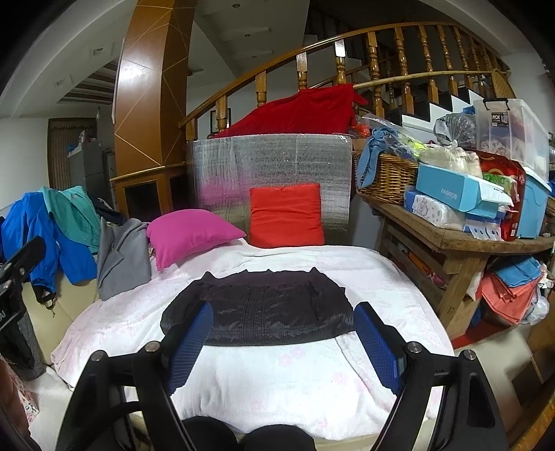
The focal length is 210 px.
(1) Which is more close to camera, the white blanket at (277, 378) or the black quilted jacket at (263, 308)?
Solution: white blanket
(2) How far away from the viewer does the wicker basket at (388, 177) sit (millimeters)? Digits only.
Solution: 806
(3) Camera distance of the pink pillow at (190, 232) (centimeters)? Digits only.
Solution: 81.3
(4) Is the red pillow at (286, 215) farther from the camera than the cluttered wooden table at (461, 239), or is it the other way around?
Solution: red pillow
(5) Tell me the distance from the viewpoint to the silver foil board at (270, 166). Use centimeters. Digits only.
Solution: 121.1
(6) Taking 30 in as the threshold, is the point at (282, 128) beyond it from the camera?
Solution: Yes
